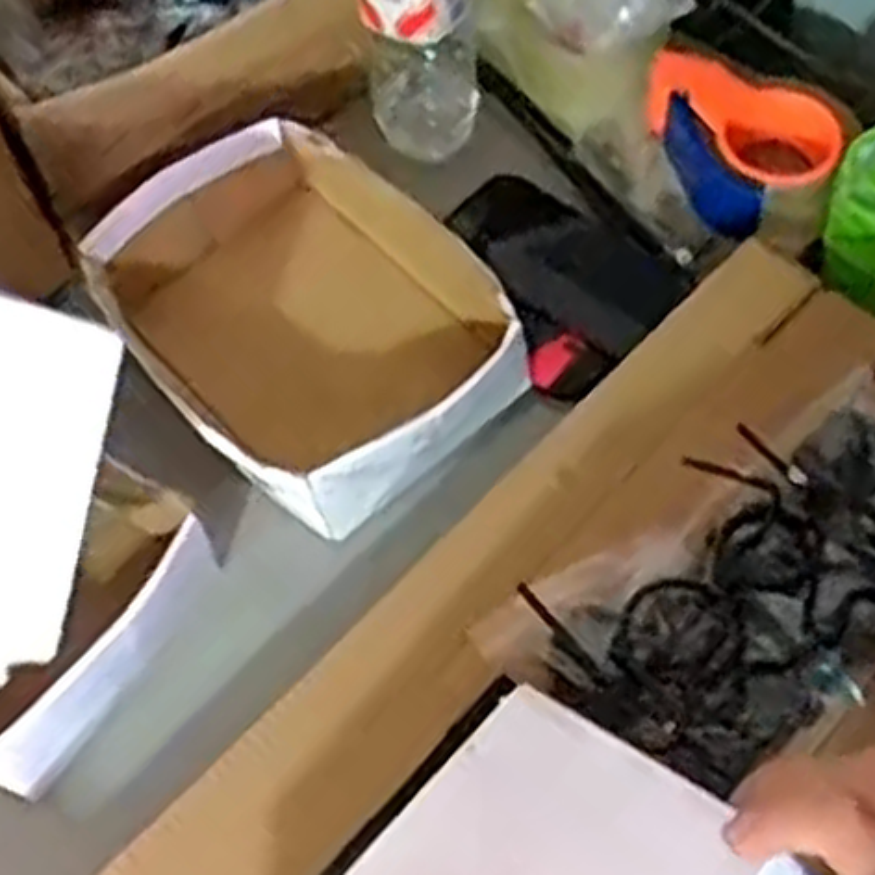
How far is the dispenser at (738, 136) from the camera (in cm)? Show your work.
Endpoints: (650, 68), (854, 135)
Actual size ~ 13.9 cm
Apparent size = sqrt((854 - 650)**2 + (135 - 68)**2) = 215 px
Focal length ~ 1350 px
Depth = focal length * actual size / apparent size = 1350 * 13.9 / 215 = 87.3 cm
